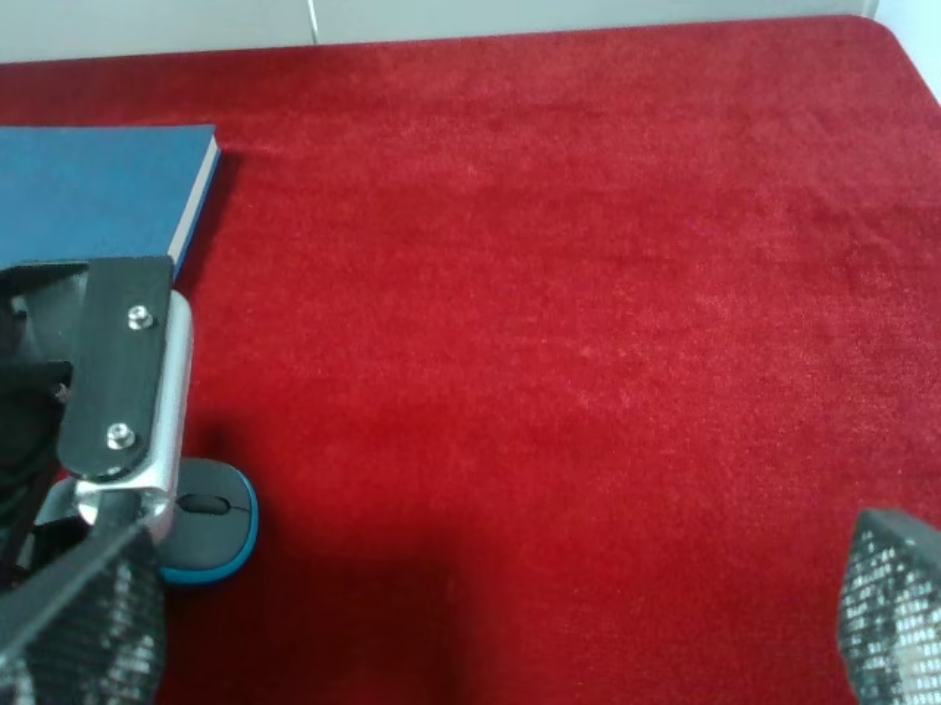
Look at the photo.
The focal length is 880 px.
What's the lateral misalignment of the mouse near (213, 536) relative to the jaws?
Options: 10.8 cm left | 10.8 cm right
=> 10.8 cm left
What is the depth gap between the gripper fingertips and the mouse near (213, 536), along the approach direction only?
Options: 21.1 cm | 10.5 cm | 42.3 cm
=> 21.1 cm
